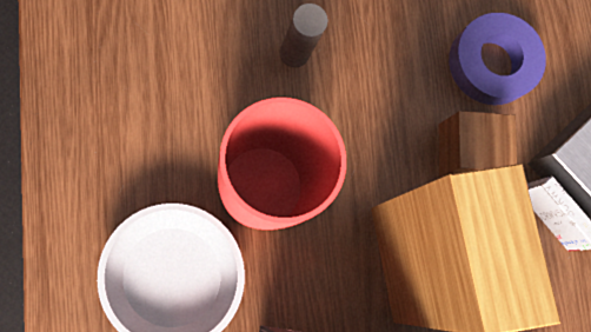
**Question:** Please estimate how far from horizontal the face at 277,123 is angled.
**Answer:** roughly 88°

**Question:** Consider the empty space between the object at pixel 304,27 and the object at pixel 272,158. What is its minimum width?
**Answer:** roughly 5.7 centimeters

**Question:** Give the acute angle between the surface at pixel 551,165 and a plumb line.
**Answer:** roughly 0°

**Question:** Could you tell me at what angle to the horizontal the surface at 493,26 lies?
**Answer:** roughly 0°

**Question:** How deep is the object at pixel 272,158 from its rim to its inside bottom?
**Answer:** roughly 10.5 centimeters

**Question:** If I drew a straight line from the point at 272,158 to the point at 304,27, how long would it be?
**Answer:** roughly 9.7 centimeters

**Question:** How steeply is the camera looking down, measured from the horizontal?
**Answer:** roughly 77°

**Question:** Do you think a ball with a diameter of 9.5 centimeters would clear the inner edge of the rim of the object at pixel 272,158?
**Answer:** nope

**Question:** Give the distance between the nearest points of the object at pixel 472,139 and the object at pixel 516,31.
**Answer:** roughly 1.7 centimeters

